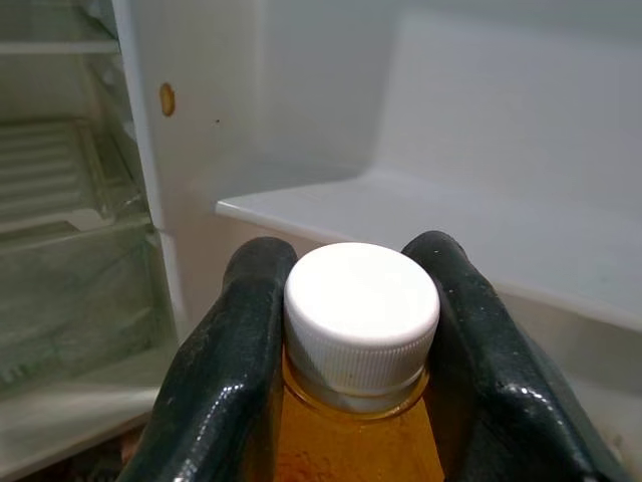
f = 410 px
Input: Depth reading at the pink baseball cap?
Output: I don't see the pink baseball cap anywhere in the frame.
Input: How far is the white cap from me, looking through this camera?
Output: Approximately 2.6 in.
